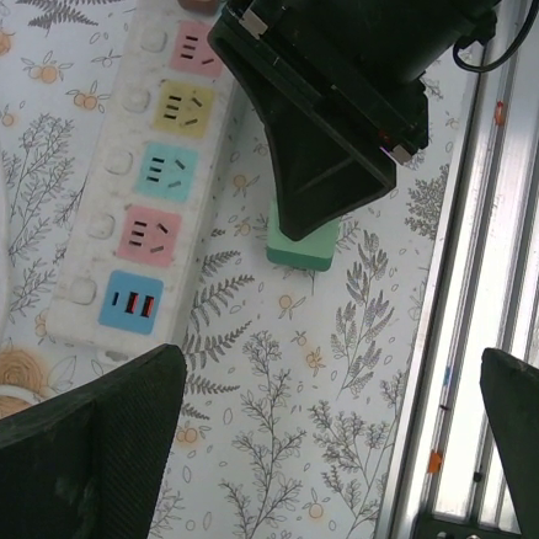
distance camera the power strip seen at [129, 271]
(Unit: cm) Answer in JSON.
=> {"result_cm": 29.3}
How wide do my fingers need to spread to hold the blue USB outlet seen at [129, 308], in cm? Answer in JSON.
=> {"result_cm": 3.3}
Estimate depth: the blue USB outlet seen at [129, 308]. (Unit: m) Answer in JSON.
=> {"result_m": 0.292}
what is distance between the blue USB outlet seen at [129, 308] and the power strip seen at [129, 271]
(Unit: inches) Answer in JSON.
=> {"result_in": 0.9}
